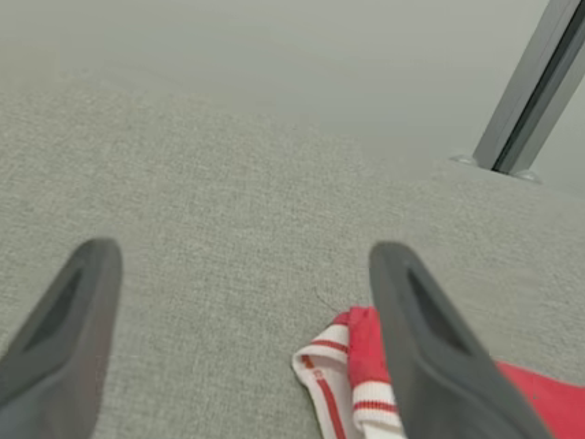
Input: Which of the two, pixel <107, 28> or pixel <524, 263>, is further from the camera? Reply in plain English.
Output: Probably pixel <107, 28>.
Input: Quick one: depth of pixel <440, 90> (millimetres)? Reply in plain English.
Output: Close to 725 mm.
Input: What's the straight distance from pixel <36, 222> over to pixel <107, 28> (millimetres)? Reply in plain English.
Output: About 484 mm.
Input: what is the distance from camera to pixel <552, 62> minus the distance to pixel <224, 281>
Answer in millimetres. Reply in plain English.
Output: 453 mm more distance.
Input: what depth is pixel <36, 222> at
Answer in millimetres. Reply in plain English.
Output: I'd estimate 278 mm.
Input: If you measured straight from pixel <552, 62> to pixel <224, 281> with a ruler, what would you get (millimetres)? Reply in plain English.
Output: That's roughly 583 mm.
